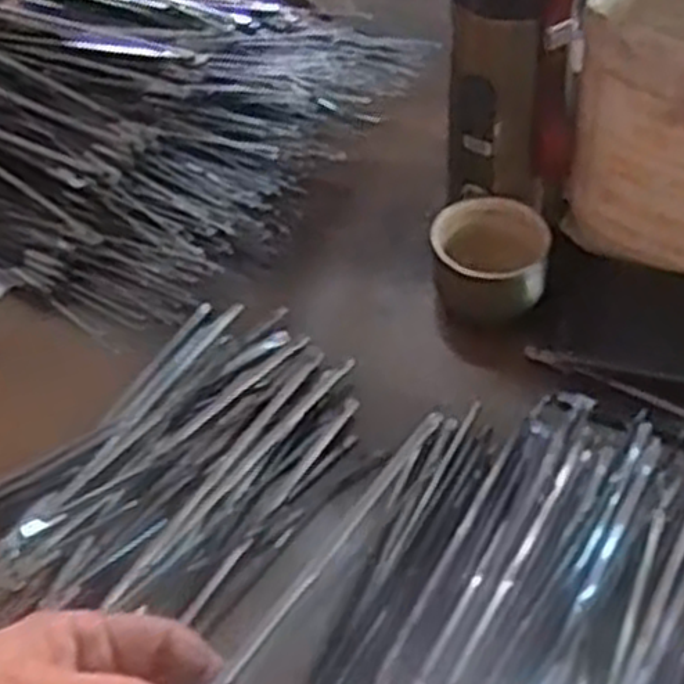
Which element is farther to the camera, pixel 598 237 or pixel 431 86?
pixel 431 86

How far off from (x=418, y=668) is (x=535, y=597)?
5.6 centimetres

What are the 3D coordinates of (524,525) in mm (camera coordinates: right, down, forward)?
(81, 81, 481)

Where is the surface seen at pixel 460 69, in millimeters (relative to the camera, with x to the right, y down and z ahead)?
(63, -144, 556)

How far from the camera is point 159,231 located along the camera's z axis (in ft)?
2.032

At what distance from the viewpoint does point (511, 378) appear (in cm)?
57.5

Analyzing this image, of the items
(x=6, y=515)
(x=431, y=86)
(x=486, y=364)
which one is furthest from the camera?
(x=431, y=86)

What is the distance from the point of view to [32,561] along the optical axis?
492 millimetres

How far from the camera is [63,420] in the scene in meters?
0.574

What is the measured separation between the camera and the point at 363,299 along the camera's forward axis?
62.5 centimetres

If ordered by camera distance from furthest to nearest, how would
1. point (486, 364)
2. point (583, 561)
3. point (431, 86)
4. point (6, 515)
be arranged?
point (431, 86) > point (486, 364) > point (6, 515) > point (583, 561)

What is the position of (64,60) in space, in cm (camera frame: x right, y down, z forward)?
(-17.1, -17.4, 66.1)

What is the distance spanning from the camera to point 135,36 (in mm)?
667

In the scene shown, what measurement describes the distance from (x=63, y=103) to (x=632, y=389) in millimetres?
370

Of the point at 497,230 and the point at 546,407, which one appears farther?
the point at 497,230

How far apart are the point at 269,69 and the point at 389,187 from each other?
10.7 centimetres

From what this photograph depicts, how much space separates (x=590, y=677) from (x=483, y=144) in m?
0.289

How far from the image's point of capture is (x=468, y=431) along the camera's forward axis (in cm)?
53.9

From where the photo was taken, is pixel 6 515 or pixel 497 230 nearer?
pixel 6 515

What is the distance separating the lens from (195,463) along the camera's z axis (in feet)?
1.746

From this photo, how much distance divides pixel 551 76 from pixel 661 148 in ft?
0.222

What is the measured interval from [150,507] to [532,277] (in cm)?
23.0

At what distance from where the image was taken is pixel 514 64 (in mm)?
540
